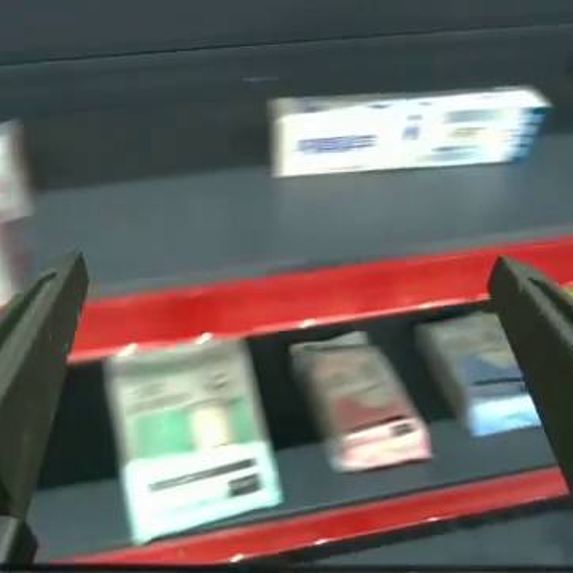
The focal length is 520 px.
[INFO] the long white toothpaste box at (x=346, y=134) depth (centimeters): 42
[INFO] the long white toothpaste box at (x=346, y=134) longest visible dimension (centimeters): 22
[INFO] the long white toothpaste box at (x=346, y=134) physical width (centimeters): 6
